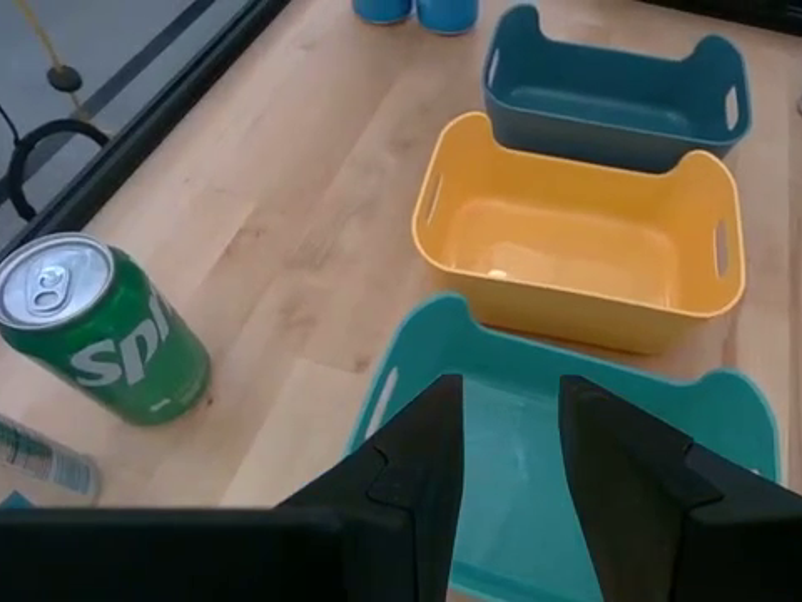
Q: Starting at the middle of the photo, does the path to the yellow tray @ (590, 253) head away from or towards the left border?
A: Away from
Q: Could the gripper sweep through the whole left half of the photo and hit the yellow tray @ (590, 253)?
A: No
